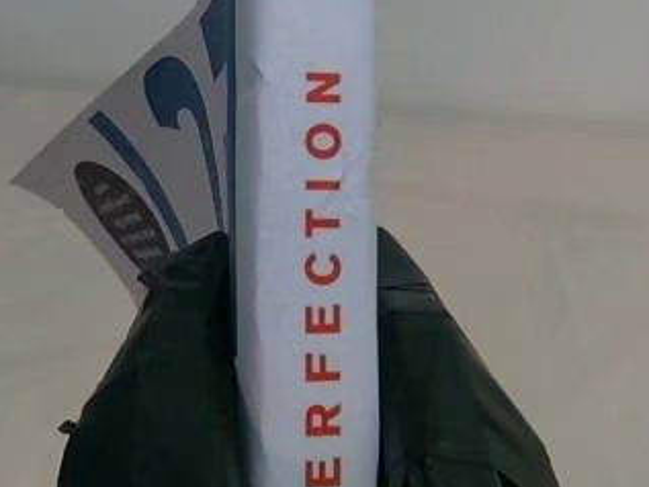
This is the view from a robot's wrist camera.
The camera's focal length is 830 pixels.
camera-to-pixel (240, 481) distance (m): 0.071
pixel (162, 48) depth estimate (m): 0.119
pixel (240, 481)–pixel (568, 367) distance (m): 0.532
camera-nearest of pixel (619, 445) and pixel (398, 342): pixel (398, 342)
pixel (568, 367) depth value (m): 0.576
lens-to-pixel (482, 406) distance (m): 0.072
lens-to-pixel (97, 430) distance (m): 0.068
